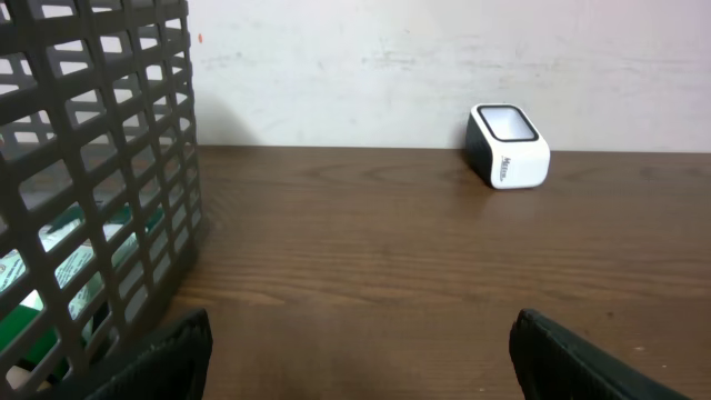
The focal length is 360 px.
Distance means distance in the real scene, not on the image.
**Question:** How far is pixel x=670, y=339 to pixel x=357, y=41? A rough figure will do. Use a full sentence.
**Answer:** The straight-line distance between pixel x=670, y=339 and pixel x=357, y=41 is 20 inches.

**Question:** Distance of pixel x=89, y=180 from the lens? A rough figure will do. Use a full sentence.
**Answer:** The depth of pixel x=89, y=180 is 7 inches.

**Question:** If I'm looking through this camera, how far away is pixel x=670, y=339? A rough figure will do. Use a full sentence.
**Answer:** The camera sees pixel x=670, y=339 at a depth of 12 inches.

